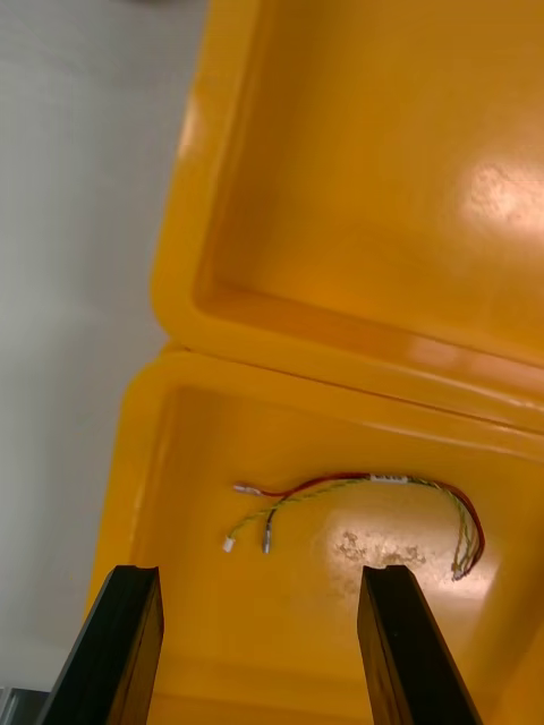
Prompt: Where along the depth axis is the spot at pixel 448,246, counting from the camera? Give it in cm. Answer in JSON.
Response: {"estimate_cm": 23.7}

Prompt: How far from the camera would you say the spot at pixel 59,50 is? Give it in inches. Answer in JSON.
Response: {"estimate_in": 7.8}

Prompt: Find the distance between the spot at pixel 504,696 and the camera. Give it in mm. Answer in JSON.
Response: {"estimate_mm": 350}

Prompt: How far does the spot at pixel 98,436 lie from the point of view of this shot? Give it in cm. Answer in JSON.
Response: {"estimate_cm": 25.7}

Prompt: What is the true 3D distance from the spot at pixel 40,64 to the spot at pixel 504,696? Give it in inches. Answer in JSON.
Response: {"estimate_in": 20.4}

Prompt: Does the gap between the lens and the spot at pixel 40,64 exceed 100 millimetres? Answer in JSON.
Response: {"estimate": true}

